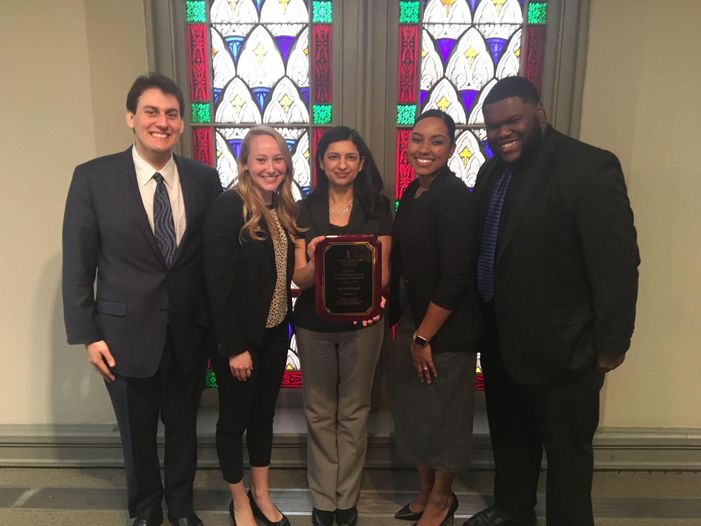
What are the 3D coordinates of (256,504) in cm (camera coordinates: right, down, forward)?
(-40, 104, 194)

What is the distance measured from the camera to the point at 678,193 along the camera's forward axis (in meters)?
2.13

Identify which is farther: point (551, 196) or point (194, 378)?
point (194, 378)

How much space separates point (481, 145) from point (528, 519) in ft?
5.72

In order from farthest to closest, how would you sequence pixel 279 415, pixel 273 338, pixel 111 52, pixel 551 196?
1. pixel 279 415
2. pixel 111 52
3. pixel 273 338
4. pixel 551 196

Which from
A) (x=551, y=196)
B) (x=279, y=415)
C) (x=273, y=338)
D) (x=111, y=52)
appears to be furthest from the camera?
(x=279, y=415)

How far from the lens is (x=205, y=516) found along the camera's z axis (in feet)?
6.61

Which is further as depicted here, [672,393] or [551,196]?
[672,393]

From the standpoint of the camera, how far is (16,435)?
2340mm

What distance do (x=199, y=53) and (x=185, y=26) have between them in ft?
0.44

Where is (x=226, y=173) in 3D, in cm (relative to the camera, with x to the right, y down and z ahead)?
(-65, -47, 238)

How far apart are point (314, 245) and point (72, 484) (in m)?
1.82

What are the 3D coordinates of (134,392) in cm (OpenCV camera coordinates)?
(-83, 50, 174)

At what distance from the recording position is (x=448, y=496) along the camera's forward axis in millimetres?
1874

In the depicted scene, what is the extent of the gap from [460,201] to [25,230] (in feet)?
6.74

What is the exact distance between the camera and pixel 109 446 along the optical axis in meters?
2.36

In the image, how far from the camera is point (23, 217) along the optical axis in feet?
7.15

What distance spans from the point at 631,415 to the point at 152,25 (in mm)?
3097

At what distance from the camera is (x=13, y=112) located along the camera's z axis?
2.11 m

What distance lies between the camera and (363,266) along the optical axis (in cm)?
162

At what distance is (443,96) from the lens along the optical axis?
229cm

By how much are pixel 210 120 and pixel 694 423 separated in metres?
2.95

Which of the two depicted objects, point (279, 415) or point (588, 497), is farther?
point (279, 415)
